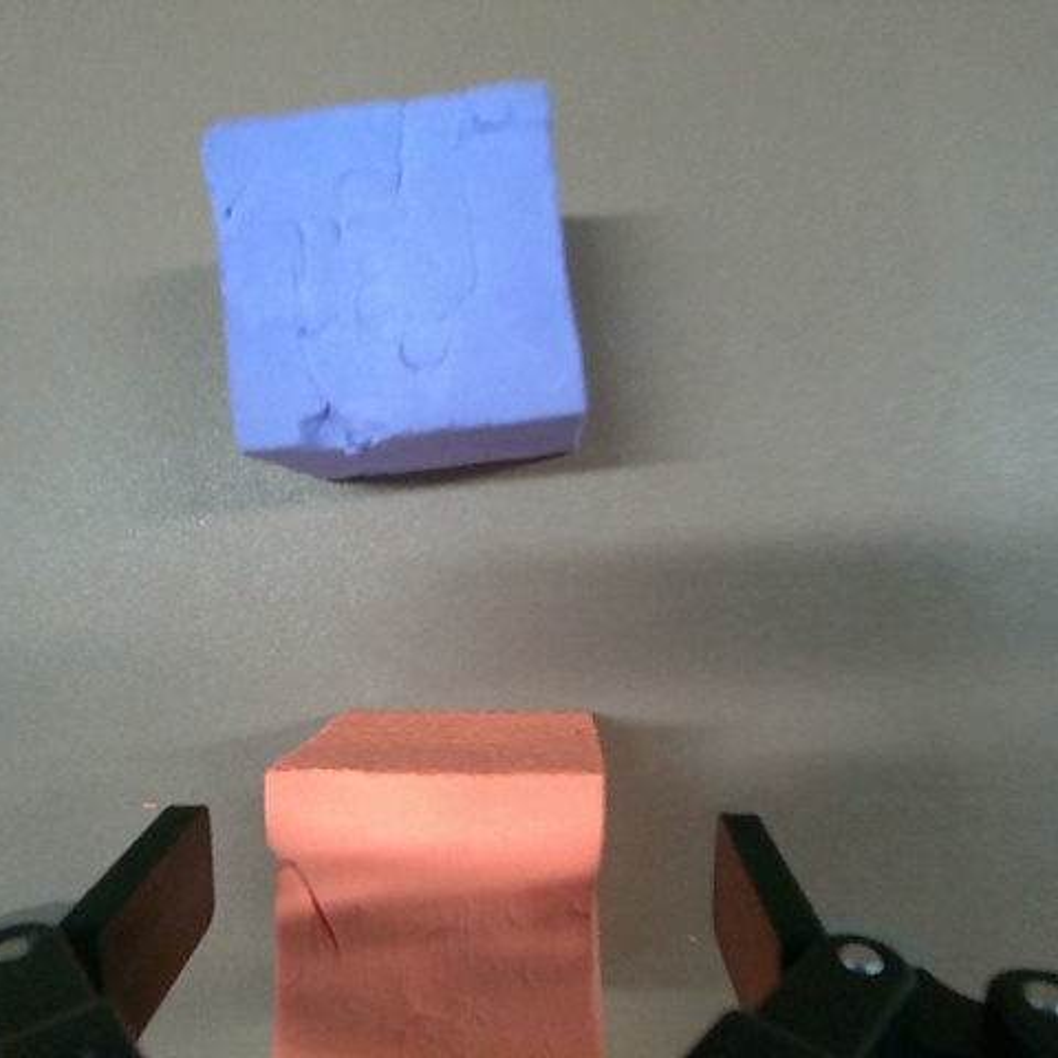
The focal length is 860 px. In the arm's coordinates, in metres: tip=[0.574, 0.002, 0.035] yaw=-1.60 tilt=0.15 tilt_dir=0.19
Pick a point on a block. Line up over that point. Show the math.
Block: at (402, 318)
Where the gripper would land: (464, 861)
Offset right in the picture ≈ -0.006 m
Offset up in the picture ≈ 0.099 m
Picture right, in the arm's axes = (cos(yaw), sin(yaw)) = (cos(-1.60), sin(-1.60)) = (-0.029, -1.000)
Picture up, in the arm's axes = (-sin(yaw), cos(yaw)) = (1.000, -0.029)
Move = offset right × picture right + offset up × picture up = -0.006 × (-0.029, -1.000) + 0.099 × (1.000, -0.029) = (0.099, 0.003) m
Target = tip + move = (0.574, 0.002) + (0.099, 0.003) = (0.673, 0.005) m
Length of the move = √(0.099² + 0.003²) = 0.099 m
Already lined up (within 0.02 m)? 0.099 ≥ 0.02, so no
